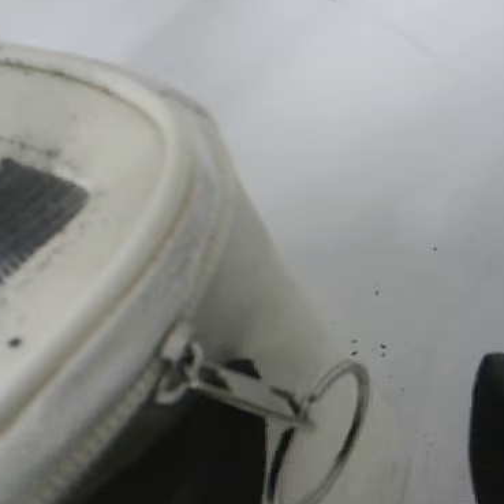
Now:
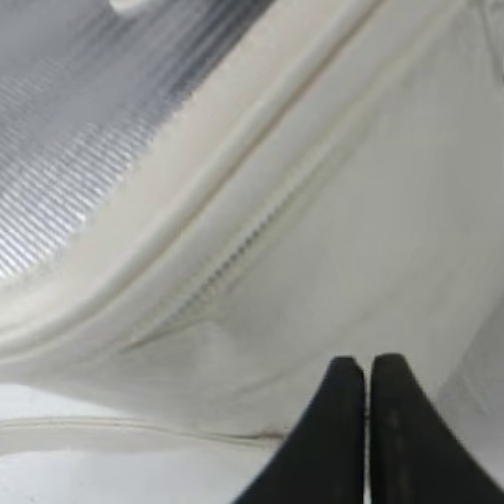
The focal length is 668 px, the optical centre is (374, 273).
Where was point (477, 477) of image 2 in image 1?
on the gripper
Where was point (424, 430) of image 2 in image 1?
on the gripper
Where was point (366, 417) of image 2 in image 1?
on the gripper
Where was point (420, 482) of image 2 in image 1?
on the gripper
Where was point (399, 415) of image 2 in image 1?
on the gripper
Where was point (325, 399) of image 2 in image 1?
on the gripper
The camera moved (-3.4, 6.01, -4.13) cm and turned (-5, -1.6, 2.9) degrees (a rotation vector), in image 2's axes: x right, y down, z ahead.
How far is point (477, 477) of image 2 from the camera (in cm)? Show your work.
Match in image 1: it moves with the camera, so can't triangulate
Estimated depth: about 8.1 cm
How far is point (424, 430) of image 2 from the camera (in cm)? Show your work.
Match in image 1: it moves with the camera, so can't triangulate
Estimated depth: about 9.1 cm
